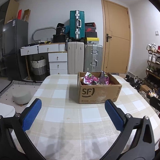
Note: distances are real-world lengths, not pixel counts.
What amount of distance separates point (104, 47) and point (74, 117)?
6.465 ft

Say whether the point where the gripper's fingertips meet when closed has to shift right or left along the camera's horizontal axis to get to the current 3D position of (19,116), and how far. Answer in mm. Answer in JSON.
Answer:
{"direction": "left", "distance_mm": 51}

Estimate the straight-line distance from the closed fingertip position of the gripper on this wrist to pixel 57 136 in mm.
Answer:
186

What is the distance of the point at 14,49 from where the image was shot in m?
1.073

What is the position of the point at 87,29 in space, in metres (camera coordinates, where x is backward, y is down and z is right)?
(-1.296, -1.042, 0.184)

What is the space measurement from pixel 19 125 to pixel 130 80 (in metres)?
2.083

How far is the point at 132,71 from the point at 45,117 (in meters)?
2.667

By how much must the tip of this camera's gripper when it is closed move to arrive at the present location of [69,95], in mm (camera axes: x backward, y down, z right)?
(-286, 56, -46)

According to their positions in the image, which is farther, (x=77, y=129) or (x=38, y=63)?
(x=38, y=63)

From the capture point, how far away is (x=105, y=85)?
320 mm

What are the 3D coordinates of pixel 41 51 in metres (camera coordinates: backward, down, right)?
(-1.214, -0.544, -0.723)

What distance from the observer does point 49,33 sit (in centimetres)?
146.7

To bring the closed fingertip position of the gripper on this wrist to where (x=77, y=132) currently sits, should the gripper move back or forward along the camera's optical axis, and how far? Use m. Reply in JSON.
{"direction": "forward", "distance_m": 0.090}

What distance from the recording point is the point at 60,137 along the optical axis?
0.642 feet

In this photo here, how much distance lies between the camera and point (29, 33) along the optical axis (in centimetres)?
136.4

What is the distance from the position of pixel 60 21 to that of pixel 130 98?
1.976 meters

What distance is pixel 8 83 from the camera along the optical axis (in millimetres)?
1210

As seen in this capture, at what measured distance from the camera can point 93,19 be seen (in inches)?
57.83

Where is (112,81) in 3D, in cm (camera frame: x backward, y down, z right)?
(-41.5, 1.0, 19.2)

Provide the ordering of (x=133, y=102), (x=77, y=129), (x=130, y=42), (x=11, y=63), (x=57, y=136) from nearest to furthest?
(x=57, y=136) → (x=77, y=129) → (x=133, y=102) → (x=11, y=63) → (x=130, y=42)

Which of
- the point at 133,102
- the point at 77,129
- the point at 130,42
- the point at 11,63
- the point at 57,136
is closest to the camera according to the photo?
the point at 57,136

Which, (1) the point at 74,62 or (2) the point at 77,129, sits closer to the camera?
(2) the point at 77,129

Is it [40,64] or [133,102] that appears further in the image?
[40,64]

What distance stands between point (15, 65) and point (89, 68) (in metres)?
1.634

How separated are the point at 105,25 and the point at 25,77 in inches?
98.57

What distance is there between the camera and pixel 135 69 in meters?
1.925

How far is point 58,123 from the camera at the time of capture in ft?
0.812
